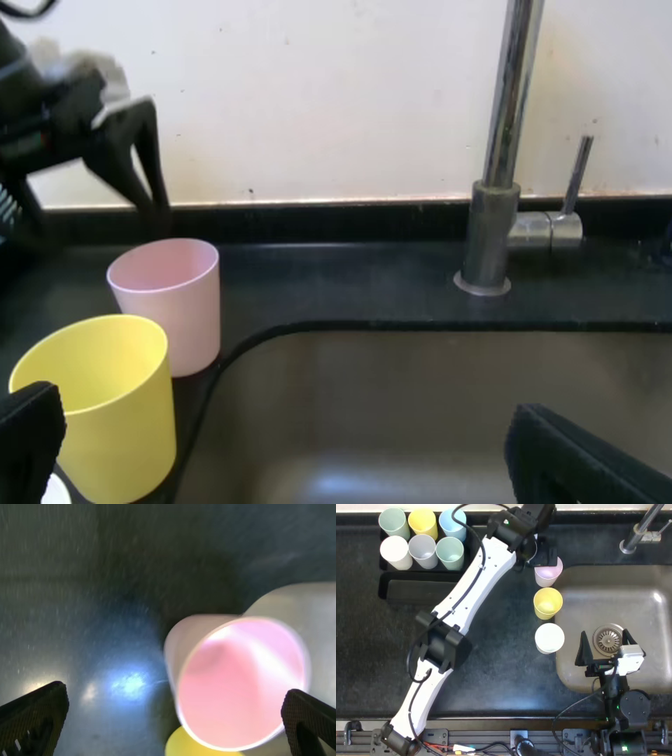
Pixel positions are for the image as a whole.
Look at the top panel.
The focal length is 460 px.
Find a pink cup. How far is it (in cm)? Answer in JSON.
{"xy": [168, 303], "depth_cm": 29.4}
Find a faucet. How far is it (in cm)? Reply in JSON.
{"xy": [511, 140], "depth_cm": 35.2}
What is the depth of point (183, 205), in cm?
51.3
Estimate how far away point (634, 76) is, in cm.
42.1
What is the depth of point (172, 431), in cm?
25.7
